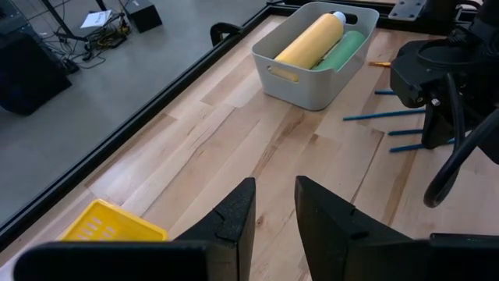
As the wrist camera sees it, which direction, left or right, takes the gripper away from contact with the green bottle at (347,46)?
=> Left
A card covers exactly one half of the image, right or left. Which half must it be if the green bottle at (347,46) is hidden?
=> Right
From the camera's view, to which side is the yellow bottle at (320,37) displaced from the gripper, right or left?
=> Right
